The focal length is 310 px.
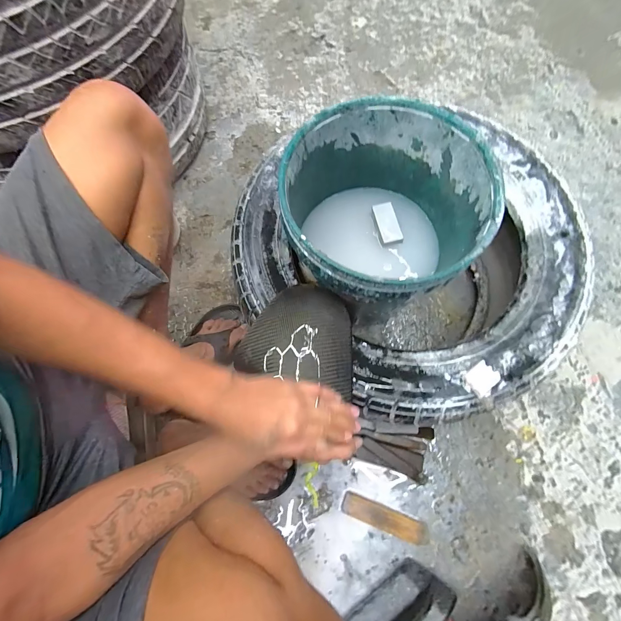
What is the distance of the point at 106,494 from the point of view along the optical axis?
11.05 inches

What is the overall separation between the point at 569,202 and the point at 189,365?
654mm

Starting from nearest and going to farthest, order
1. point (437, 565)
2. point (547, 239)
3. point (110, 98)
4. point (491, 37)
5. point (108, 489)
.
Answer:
point (108, 489)
point (110, 98)
point (547, 239)
point (437, 565)
point (491, 37)

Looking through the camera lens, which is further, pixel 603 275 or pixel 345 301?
pixel 603 275

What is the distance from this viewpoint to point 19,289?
24.8cm

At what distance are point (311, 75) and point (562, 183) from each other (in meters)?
0.790

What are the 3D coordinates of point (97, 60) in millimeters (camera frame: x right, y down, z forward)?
(-331, -389, 476)

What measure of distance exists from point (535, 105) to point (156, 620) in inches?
51.85

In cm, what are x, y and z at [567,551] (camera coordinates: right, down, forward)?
(48.5, 45.6, 57.8)

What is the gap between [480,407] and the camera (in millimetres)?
433

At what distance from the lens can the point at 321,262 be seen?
1.313ft

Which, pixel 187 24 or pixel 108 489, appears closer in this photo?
pixel 108 489

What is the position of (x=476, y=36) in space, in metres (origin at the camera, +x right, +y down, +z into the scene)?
(0.536, -0.888, 0.991)

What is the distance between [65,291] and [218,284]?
46.5cm

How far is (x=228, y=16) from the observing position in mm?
1101

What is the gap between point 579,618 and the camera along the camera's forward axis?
0.552m

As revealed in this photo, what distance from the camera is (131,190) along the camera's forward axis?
40.1 cm

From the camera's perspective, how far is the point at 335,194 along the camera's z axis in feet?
2.082

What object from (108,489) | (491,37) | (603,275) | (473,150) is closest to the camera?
(108,489)

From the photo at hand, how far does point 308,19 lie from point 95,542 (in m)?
1.440

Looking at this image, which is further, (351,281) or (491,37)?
(491,37)

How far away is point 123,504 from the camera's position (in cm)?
27.8

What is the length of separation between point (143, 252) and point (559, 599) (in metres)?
0.932
